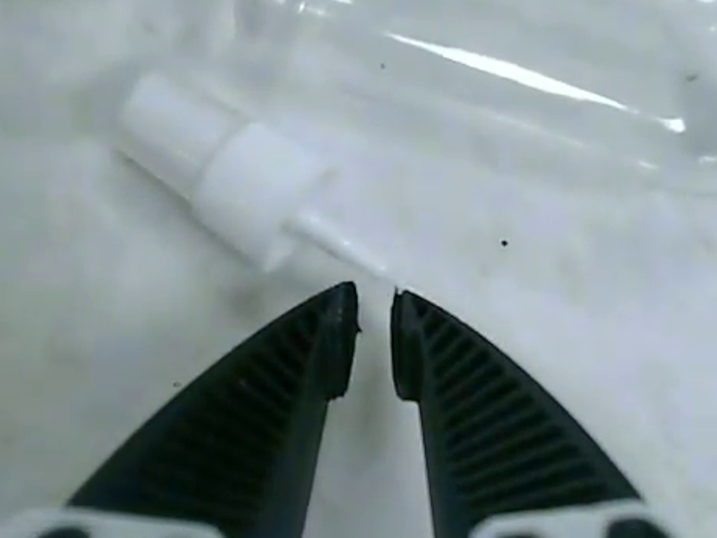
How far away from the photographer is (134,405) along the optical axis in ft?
0.474

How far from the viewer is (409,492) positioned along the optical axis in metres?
0.140

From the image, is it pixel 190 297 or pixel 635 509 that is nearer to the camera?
pixel 635 509

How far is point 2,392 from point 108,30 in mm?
77

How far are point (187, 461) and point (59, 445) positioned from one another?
0.064m

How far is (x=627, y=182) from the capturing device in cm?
14.5

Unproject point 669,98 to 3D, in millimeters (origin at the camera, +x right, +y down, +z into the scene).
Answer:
(66, -36, 145)

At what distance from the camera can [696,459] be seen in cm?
13.8

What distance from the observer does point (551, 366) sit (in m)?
0.142

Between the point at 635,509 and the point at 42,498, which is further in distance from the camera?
the point at 42,498

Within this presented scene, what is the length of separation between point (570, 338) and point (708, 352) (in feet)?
0.093

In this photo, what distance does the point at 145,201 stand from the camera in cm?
14.8

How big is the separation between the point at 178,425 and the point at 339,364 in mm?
35

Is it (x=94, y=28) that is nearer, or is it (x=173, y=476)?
(x=173, y=476)

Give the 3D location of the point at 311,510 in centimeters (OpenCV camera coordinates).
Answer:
(-0.9, 4.7, 14.0)

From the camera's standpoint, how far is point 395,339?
12.8 centimetres

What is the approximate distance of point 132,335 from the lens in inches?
5.74
